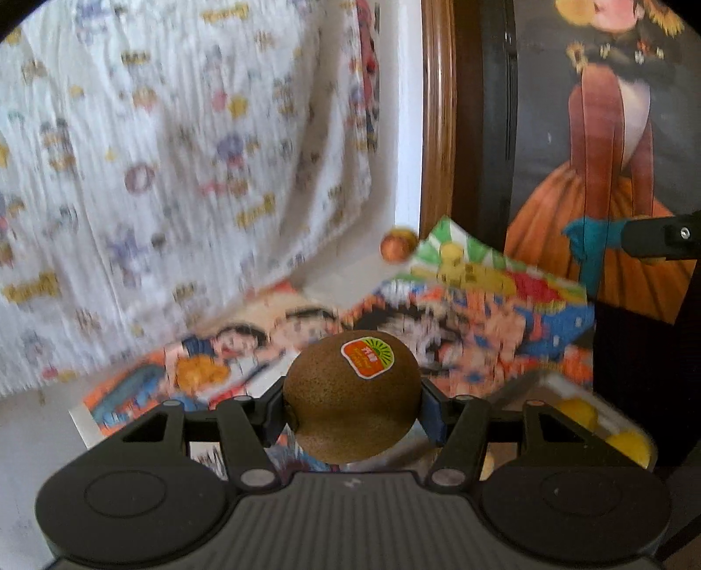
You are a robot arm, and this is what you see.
Prompt: Give me the depth of pixel (472, 319). Measure in cm. Format: JSON
Response: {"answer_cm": 47.7}

Prompt: Work out which of pixel (130, 404) and pixel (140, 351) is closer to the camera. Format: JSON
Response: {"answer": "pixel (130, 404)"}

Prompt: Pixel (437, 415) — depth? Measure in cm. Format: JSON
Response: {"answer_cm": 10.1}

Prompt: Quick one: pixel (579, 419) nearer the lens than pixel (140, 273)? Format: JSON
Response: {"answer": true}

Prompt: Kindly provide the distance between pixel (140, 351) and pixel (186, 328). Measure in cm. Format: JSON
Response: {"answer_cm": 7.3}

